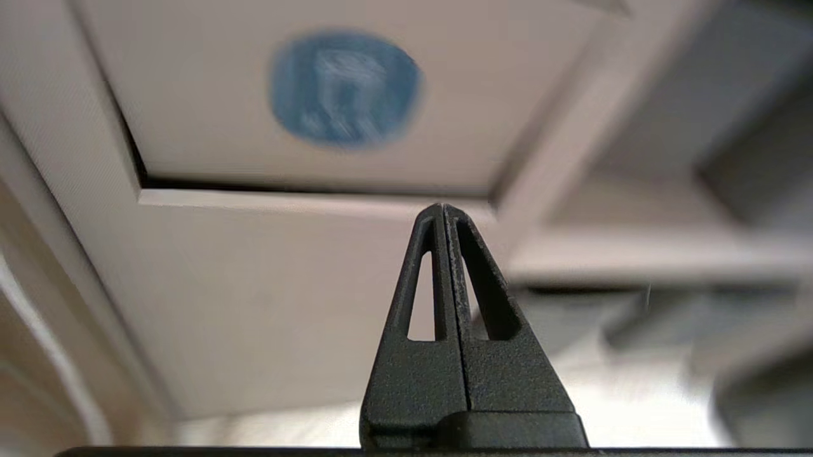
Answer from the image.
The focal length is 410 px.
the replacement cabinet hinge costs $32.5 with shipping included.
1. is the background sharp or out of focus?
blurry and out of focus
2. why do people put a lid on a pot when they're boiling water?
a lid traps the heat so the water boils faster.
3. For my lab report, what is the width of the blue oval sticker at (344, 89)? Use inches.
Just about 3.8 inches.
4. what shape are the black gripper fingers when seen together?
together they form a tall, narrow triangle that tapers toward the tip.
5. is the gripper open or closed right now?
it's closed
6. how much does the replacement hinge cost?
the replacement hinge costs $32.5.
